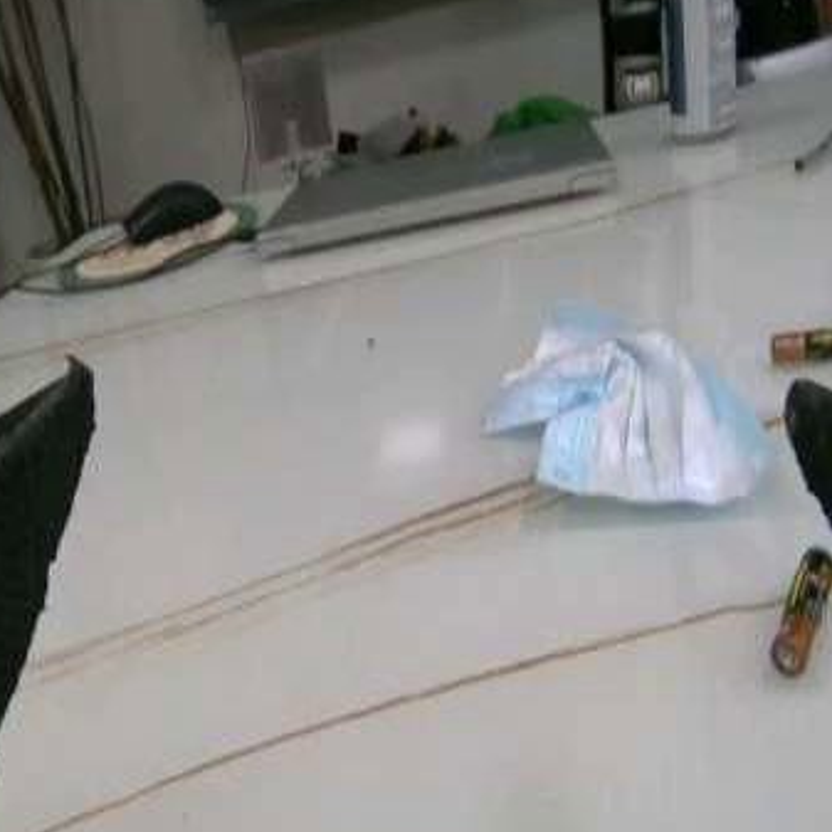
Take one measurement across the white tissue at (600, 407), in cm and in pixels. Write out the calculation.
Actual size ≈ 12.8 cm
Endpoints: (507, 378), (766, 460)
Size in the image = √((766 − 507)² + (460 − 378)²) = 272 px
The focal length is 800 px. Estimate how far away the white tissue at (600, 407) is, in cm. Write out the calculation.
Depth = focal length × actual size ÷ size in the image = 800 × 12.8 ÷ 272 = 37.6 cm
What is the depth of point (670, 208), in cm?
57.5
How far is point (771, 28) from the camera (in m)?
0.91
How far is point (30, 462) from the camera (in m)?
0.10
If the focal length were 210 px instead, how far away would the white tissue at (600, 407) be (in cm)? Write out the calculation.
Depth = focal length × actual size ÷ size in the image = 210 × 12.8 ÷ 272 = 9.9 cm
